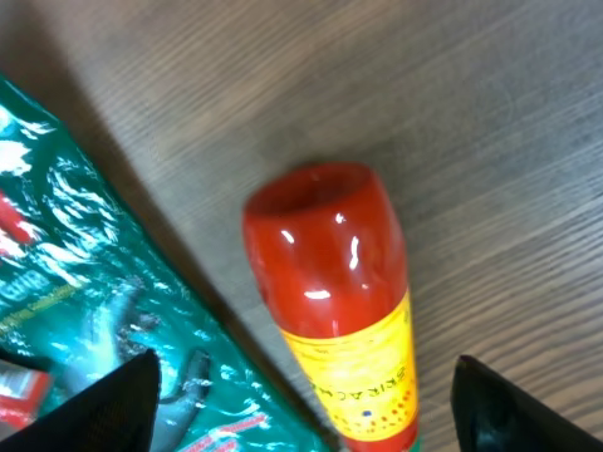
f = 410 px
Operator: depth of the spot at pixel (575, 357)
Robot: Approximately 8.7in.
Operator: Guess how far the spot at pixel (402, 399) is from the lens.
Robot: Approximately 7.0in.
Operator: How far does the spot at pixel (461, 399) lie from the point of view of this shot?
Robot: Approximately 3.5in.
Operator: Is the spot at pixel (224, 193) less than 13in from the camera? Return a boolean.
Robot: True
Operator: Pick the farther one: the spot at pixel (97, 406) or the spot at pixel (445, 191).
Robot: The spot at pixel (445, 191).
Operator: What's the camera's distance to the spot at pixel (69, 352)?
Robot: Approximately 8.2in.
